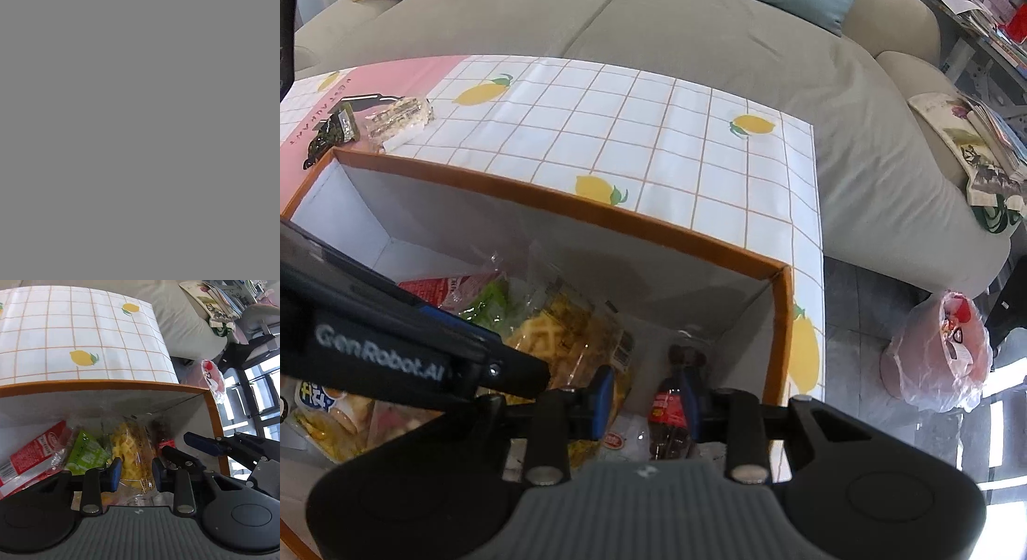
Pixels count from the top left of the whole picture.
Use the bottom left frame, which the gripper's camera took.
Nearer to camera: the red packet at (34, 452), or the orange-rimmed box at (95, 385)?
The orange-rimmed box.
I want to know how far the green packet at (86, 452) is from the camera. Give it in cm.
16.5 cm.
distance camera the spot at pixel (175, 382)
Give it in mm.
348 mm.
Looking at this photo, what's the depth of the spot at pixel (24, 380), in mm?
171 mm.
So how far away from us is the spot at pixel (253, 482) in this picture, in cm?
9.9 cm.
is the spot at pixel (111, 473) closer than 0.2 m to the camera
Yes.
